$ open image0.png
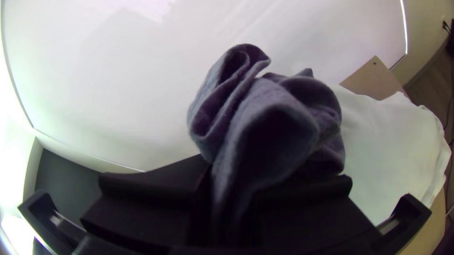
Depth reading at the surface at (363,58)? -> 16 inches
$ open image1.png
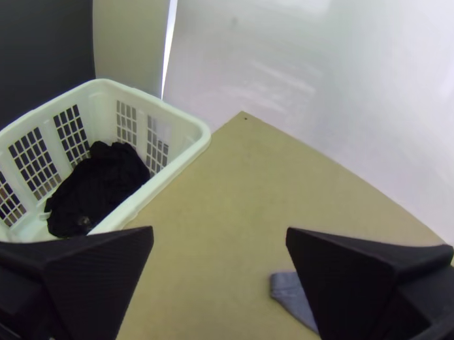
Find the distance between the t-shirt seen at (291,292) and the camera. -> 10 inches
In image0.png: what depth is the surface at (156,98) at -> 21 inches
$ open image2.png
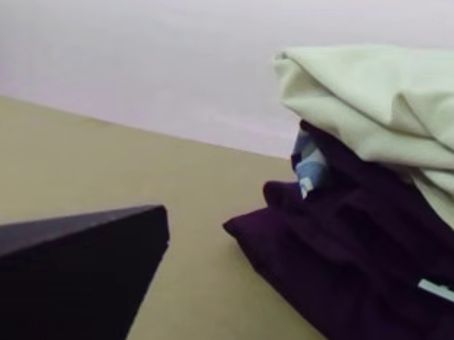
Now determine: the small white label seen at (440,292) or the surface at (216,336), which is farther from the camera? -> The surface at (216,336)
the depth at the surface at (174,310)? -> 12 inches
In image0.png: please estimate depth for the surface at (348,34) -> 14 inches
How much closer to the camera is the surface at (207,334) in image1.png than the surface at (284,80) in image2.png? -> 6 inches
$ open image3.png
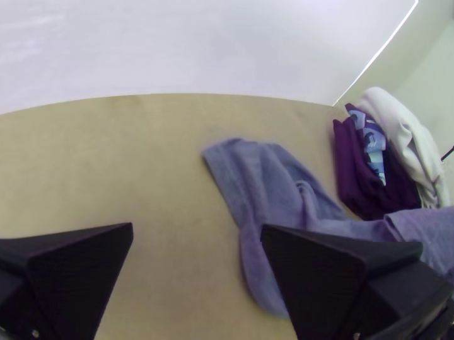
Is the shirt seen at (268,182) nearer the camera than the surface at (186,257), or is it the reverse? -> The surface at (186,257)
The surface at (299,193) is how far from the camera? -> 9 inches
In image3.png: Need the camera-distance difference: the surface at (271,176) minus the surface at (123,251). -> 5 inches
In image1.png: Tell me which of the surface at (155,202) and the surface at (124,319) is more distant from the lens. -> The surface at (155,202)
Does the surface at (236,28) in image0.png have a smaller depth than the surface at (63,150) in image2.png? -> Yes
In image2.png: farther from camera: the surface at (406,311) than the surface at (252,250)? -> No
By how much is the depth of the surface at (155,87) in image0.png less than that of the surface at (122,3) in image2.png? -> 8 inches
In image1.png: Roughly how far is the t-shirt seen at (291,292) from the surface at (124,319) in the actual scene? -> 8 inches
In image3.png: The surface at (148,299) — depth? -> 5 inches
